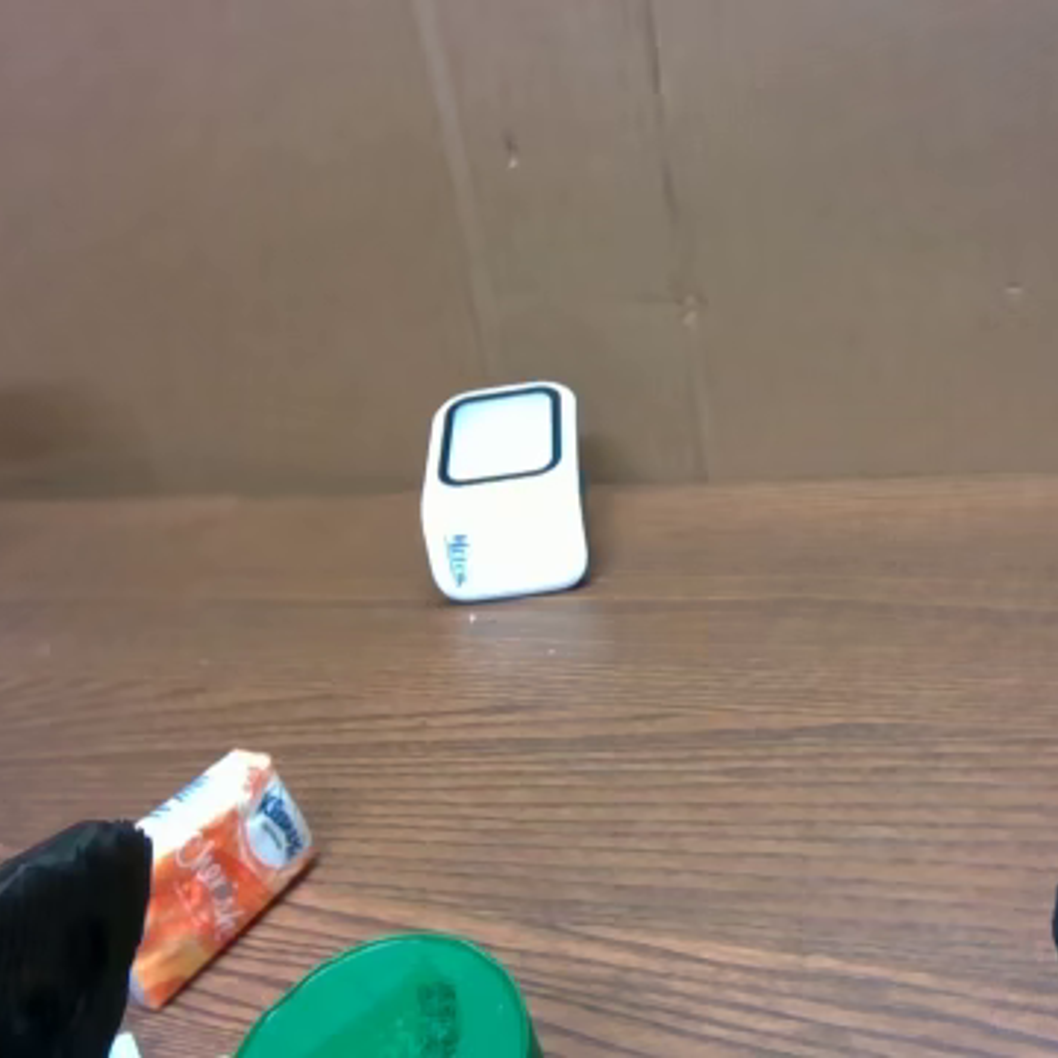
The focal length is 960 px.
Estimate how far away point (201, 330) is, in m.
0.732
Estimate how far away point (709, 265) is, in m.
0.588
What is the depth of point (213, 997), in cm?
32.1
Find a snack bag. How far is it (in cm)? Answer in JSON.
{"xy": [233, 841], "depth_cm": 33.6}
